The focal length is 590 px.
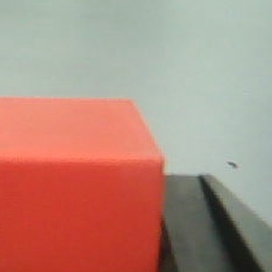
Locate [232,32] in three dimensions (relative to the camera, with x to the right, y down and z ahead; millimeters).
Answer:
(450, -489, 2892)

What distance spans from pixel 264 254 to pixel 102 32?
2759 mm

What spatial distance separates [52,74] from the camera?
2388mm

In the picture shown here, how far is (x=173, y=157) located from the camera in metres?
1.952

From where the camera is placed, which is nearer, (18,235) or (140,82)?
(18,235)

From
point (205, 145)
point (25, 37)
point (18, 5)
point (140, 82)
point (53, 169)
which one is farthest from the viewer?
point (18, 5)

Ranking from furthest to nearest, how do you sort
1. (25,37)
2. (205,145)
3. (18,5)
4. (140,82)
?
(18,5)
(25,37)
(140,82)
(205,145)

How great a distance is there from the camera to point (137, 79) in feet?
7.892

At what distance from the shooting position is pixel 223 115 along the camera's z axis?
2.208 m

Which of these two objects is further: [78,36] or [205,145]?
[78,36]

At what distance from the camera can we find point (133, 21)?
9.722 ft

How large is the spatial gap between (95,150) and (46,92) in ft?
7.158

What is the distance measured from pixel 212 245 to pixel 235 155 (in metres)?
1.913

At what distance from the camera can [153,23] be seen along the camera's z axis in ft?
9.664

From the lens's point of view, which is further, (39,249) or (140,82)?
(140,82)

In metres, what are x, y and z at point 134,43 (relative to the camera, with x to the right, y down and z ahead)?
(-0.003, -0.416, 2.712)

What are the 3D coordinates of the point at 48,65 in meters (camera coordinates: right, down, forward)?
(-0.361, -0.290, 2.462)

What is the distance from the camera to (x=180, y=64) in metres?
2.552

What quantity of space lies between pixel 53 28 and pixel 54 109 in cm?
279.5

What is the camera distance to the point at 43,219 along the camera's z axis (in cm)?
9.3

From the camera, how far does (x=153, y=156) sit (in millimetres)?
95

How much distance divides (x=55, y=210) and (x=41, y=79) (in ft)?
7.540

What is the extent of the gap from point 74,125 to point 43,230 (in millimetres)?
18
